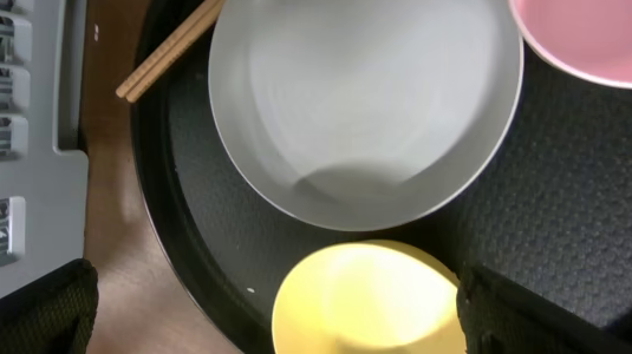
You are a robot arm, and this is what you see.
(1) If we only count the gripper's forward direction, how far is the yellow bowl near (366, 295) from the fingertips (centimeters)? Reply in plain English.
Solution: The fingertips would draw even with the yellow bowl near (366, 295) after a forward move of 10.7 centimeters.
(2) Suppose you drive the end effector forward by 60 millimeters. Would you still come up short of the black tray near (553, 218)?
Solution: yes
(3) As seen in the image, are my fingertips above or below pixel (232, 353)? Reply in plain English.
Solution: In the image, the fingertips are above pixel (232, 353).
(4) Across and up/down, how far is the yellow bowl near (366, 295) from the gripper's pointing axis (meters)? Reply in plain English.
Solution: In the gripper's frame, pointing the fingers straight at the yellow bowl near (366, 295) calls for a shift of 0.057 meters to the right and 0.117 meters down.
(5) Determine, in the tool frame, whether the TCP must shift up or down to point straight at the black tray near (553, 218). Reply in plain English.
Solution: To aim directly at the black tray near (553, 218), the end effector must shift, in its own frame, down.
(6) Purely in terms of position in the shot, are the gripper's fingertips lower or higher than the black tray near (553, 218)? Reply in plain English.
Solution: The gripper's fingertips are lower in the shot.
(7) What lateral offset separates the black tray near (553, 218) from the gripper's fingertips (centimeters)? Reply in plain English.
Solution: The left/right gap between the gripper fingers and the black tray near (553, 218) measures 14.3 centimeters to the right.
